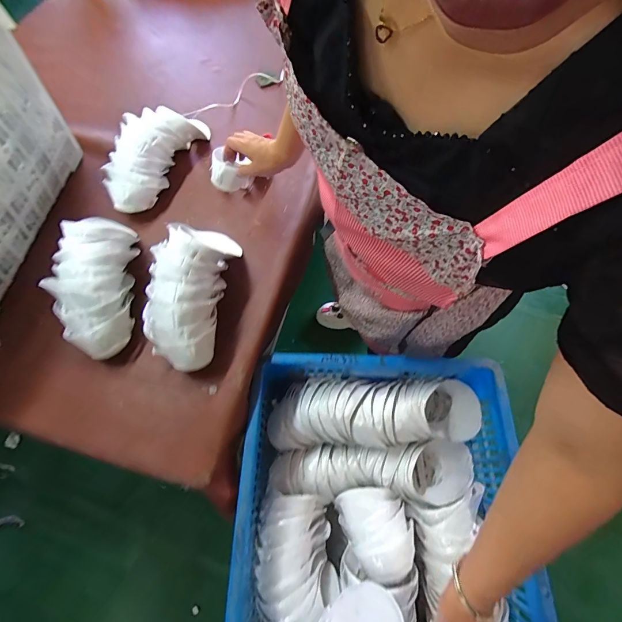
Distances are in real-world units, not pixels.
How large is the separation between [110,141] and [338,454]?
3.586ft

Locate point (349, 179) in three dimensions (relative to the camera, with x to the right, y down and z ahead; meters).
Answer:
(0.030, -0.101, 0.263)

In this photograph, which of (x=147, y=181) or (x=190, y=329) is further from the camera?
(x=147, y=181)

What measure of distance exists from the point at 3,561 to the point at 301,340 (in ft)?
3.869

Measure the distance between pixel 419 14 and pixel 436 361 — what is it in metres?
0.599

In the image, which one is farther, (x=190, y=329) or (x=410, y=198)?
(x=190, y=329)

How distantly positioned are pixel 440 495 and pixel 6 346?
926 mm

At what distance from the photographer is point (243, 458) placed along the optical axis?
59.0cm

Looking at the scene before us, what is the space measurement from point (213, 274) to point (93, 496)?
107.2 cm

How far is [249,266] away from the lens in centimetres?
70.2

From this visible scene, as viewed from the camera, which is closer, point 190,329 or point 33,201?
point 190,329

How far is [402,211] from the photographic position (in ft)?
0.816

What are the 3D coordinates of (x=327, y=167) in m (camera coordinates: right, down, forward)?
(0.014, -0.118, 0.280)

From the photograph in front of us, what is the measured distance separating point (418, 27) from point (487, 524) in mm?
486

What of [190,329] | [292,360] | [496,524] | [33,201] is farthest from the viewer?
[33,201]

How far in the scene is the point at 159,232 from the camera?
77.7cm

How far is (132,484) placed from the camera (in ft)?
4.088

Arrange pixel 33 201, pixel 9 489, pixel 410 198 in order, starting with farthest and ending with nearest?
pixel 9 489 → pixel 33 201 → pixel 410 198

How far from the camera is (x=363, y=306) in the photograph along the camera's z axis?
2.411ft

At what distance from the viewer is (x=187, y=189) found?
33.04 inches

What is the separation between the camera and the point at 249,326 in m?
0.649

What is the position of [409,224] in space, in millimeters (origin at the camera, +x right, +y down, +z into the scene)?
(73, -64, 254)

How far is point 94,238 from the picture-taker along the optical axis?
24.53 inches
